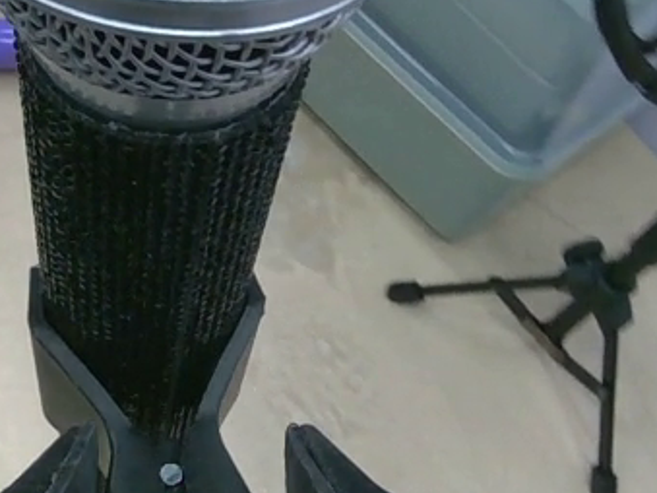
<question>How far off is pixel (171, 290) from whoever took this picture? Tell me briefly.</question>
<answer>It's roughly 12.1 cm from the lens.</answer>
<question>In three-dimensional space, how far apart are pixel (609, 330) and pixel (431, 66)? Tell me briefly.</question>
<answer>Somewhere around 17.1 cm.</answer>
<question>Is pixel (609, 330) nearer the camera than pixel (502, 261) is?</question>
<answer>Yes.</answer>
<question>Depth of pixel (630, 43) from the viewer? Tell me briefly.</question>
<answer>Somewhere near 34.1 cm.</answer>
<question>Report the depth value at pixel (528, 356). Tell me briefly.</question>
<answer>It's about 54.0 cm away.</answer>
<question>closest to cam between pixel (431, 66) and pixel (588, 191)? Tell me briefly.</question>
<answer>Closer: pixel (431, 66)</answer>
